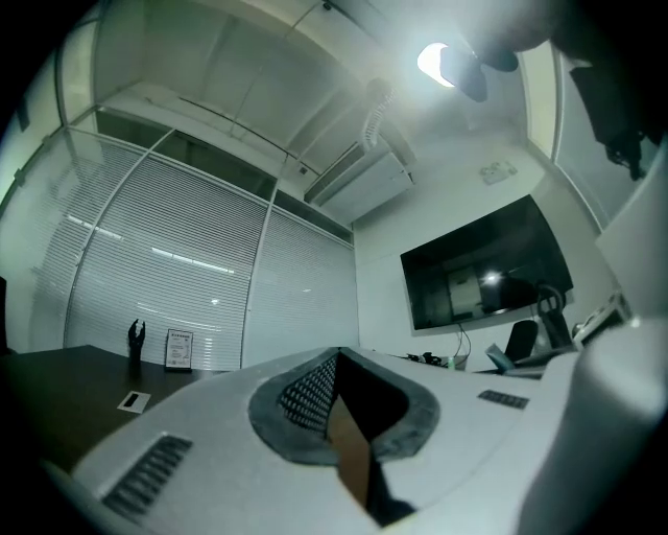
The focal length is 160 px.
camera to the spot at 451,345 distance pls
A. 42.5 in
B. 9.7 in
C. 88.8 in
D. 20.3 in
A
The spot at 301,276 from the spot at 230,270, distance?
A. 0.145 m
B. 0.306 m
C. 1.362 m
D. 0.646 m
D
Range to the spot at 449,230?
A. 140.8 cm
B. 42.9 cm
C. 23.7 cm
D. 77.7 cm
A
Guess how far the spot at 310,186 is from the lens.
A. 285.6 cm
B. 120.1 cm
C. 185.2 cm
C
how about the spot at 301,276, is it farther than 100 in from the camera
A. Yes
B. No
B
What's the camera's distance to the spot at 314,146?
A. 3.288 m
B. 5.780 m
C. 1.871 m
C
